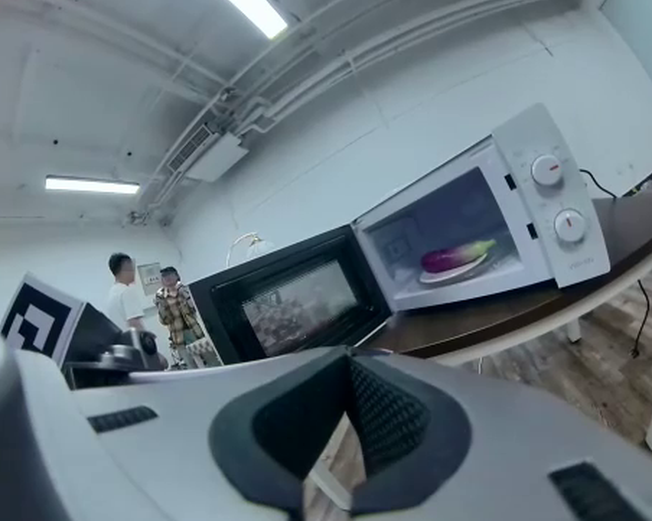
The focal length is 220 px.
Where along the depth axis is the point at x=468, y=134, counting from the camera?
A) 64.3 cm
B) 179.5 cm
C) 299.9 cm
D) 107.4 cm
B
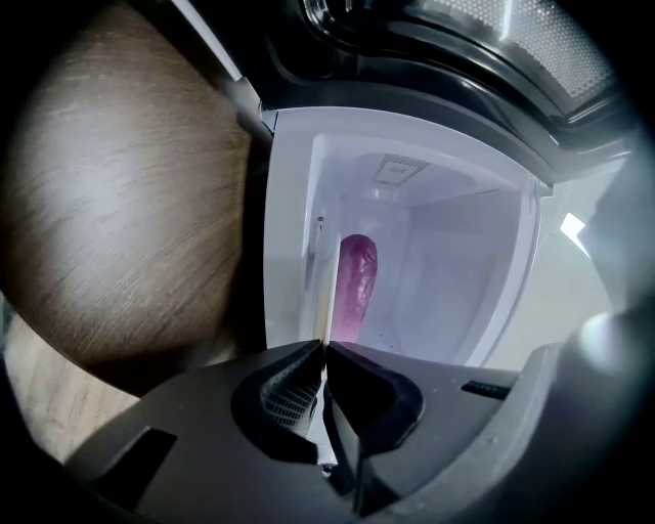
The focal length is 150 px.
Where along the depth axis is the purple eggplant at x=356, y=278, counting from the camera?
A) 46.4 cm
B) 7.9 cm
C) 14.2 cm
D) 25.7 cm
C
